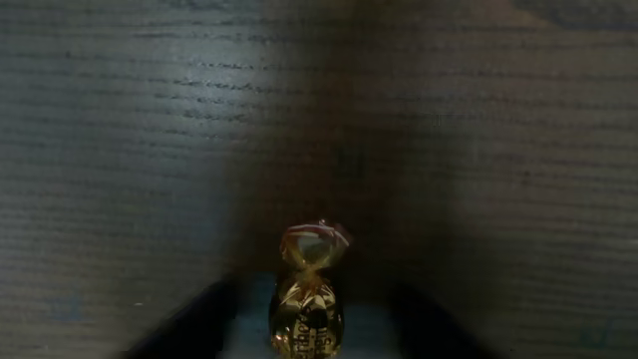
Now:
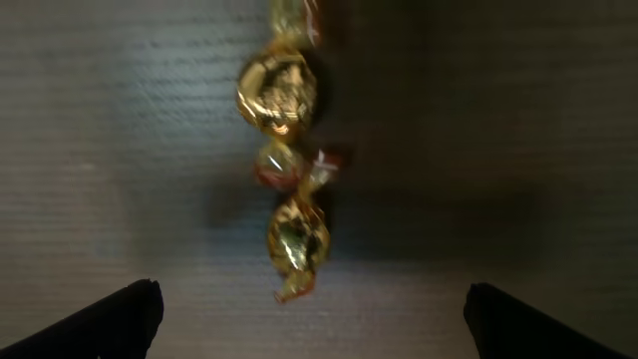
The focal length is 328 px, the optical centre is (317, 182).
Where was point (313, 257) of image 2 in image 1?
moved
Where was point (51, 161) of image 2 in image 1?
[610, 219]
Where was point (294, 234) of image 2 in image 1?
moved
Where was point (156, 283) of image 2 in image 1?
on the gripper
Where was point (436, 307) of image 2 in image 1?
out of view
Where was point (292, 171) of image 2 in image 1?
moved
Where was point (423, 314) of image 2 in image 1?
out of view
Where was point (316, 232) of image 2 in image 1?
moved
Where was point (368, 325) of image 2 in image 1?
out of view
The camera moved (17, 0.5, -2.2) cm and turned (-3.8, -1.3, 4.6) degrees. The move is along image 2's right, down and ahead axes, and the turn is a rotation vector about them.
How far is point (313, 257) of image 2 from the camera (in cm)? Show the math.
Same point in image 1: it moved, so can't triangulate
Depth ≈ 10.7 cm
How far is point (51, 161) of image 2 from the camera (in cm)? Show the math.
Same point in image 1: (610, 219)
Lens distortion: small
With the camera's turn undone = (610, 219) rotated by (3.8, 1.3, -4.6) degrees = (624, 173)
Shift in x = 624 - 51 = 573 px
Pixels from centre = 624 - 317 = 307 px
Depth = (focal length * move right - pixels from centre * move ahead) / shift = (328 * 17 - 307 * (-2.2)) / 573 = (5576 - (-675.4)) / 573 = 6251.4 / 573 = 10.9 cm
